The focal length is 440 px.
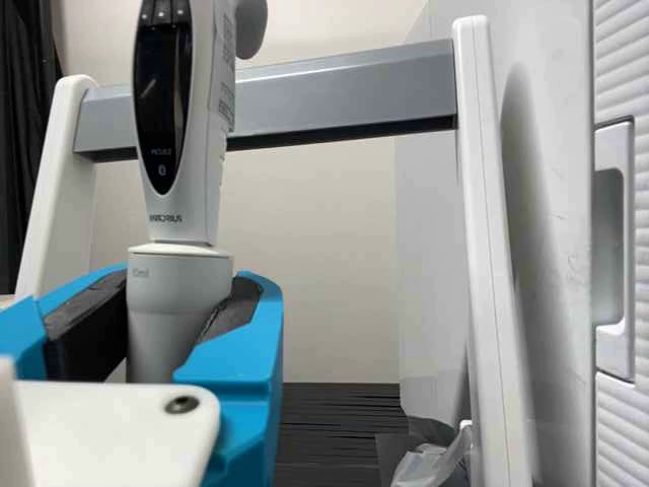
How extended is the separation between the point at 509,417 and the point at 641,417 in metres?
0.051

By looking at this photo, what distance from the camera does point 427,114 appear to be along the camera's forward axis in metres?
0.251

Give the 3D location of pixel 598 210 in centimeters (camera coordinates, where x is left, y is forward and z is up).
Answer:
(-12.5, 20.4, 1.5)

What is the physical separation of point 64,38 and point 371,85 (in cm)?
114.8

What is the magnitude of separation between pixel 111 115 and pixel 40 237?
92 millimetres

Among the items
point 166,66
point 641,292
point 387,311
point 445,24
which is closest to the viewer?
point 166,66

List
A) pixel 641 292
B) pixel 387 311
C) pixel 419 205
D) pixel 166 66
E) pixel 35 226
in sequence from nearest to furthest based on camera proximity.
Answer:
pixel 166 66 < pixel 641 292 < pixel 35 226 < pixel 419 205 < pixel 387 311

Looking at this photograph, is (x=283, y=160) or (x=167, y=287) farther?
(x=283, y=160)

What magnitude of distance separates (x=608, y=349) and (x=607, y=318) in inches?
0.55

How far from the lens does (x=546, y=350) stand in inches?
9.77

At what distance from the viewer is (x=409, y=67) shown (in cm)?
26.0

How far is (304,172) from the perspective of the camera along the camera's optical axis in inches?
37.19

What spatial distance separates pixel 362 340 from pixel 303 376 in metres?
0.154

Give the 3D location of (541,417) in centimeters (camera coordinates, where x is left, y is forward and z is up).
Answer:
(-12.3, 25.5, -9.9)

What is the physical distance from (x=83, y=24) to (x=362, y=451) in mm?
1145

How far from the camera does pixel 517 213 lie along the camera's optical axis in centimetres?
27.1

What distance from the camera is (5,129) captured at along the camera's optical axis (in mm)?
1045

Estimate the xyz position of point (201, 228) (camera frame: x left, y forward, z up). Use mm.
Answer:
(31, 113, 4)

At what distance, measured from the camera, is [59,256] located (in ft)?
0.948

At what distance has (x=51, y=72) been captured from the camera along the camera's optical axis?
109.4cm

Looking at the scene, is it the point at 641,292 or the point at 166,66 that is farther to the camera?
the point at 641,292

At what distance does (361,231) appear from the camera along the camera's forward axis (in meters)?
0.924

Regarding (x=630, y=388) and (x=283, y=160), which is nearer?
(x=630, y=388)
